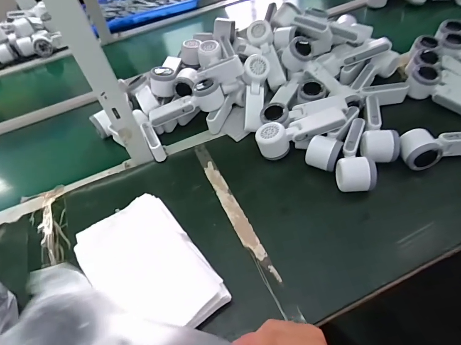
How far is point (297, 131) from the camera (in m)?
0.551
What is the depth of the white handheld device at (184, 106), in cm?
64.6
